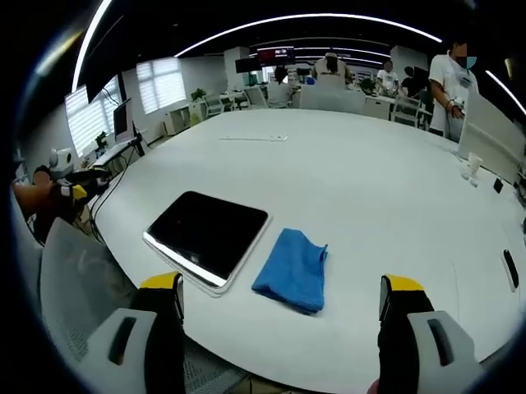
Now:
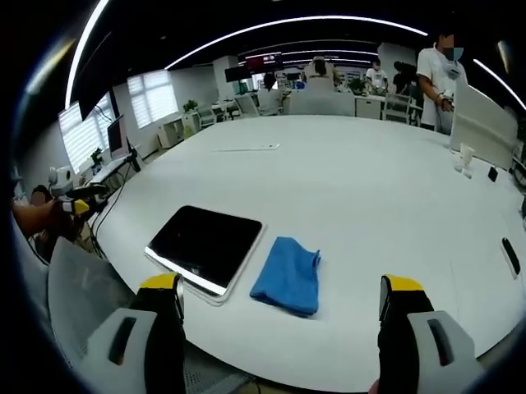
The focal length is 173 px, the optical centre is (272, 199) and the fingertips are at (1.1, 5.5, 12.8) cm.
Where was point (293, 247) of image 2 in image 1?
[300, 240]
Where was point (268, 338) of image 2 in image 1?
[268, 334]
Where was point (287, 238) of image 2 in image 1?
[294, 230]
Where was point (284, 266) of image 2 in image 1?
[290, 259]
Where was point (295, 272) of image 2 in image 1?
[302, 266]
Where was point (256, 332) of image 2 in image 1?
[257, 327]
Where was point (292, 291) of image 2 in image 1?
[297, 286]
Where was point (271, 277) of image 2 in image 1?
[276, 270]
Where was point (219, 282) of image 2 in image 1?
[219, 273]
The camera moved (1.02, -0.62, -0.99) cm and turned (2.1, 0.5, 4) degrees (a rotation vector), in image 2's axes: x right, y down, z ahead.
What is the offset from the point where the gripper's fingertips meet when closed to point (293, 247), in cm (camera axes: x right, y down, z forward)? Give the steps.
Match in image 1: (300, 240)
Lens distortion: small
With the camera's turn undone = (300, 240) rotated by (-2.1, -0.5, -4) degrees = (302, 245)
Parallax in x = 302 - 293 = 9 px, too small to triangulate
Depth: about 24.4 cm
Right of the camera: about 3.2 cm
Down from the camera: about 7.0 cm
From the fingertips = (right, down, depth) - fingertips = (3.2, 7.0, 24.4) - (1.1, 5.5, 12.8) = (2.1, 1.5, 11.6) cm
Between the fingers? no
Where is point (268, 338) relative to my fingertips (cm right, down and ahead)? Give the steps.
Match in image 1: (268, 334)
Lens distortion: too large to triangulate
Depth: about 15.7 cm
Right of the camera: about -0.5 cm
Down from the camera: about 16.6 cm
From the fingertips = (right, down, depth) - fingertips = (-0.5, 16.6, 15.7) - (1.1, 5.5, 12.8) = (-1.6, 11.1, 2.9) cm
Between the fingers? no
